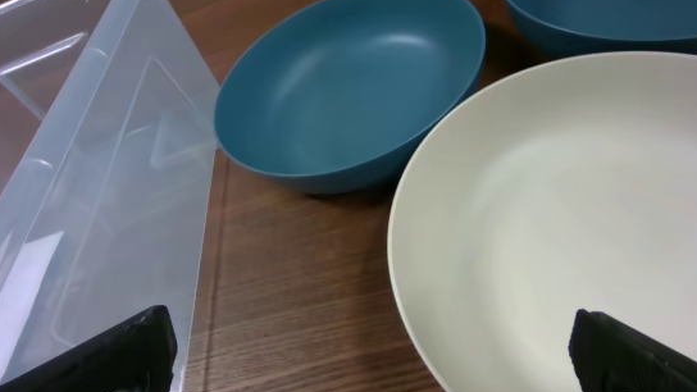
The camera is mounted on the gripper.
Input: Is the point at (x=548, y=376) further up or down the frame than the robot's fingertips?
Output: down
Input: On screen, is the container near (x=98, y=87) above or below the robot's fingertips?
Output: above
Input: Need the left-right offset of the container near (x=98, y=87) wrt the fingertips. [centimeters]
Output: 14.3 cm left
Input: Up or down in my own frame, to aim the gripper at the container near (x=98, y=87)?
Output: up
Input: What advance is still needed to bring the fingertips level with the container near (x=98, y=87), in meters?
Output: around 0.131 m
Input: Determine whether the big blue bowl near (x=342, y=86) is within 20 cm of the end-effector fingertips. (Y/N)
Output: N
